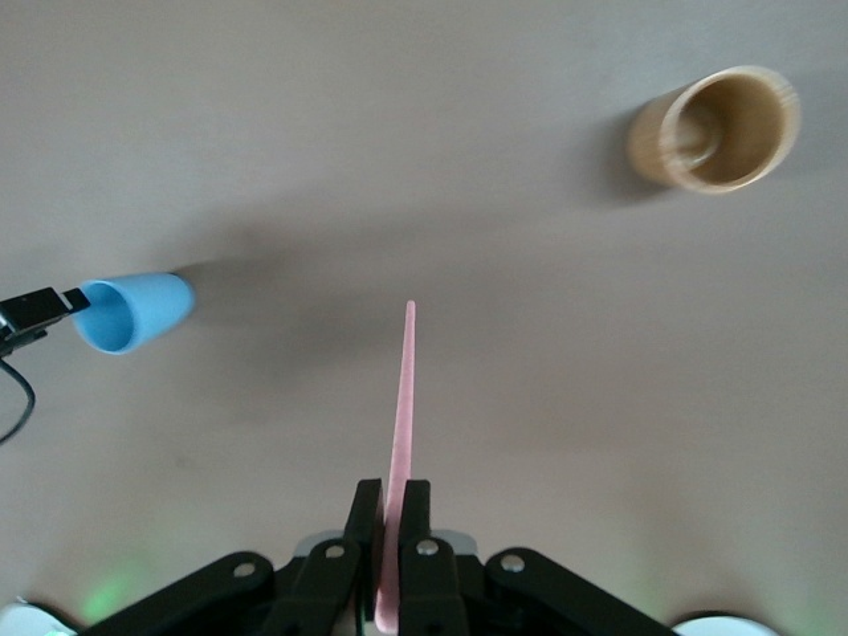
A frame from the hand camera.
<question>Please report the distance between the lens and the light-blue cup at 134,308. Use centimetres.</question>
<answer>It's about 49.8 cm away.</answer>
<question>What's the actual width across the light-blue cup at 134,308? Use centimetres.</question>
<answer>The light-blue cup at 134,308: about 7.3 cm.</answer>
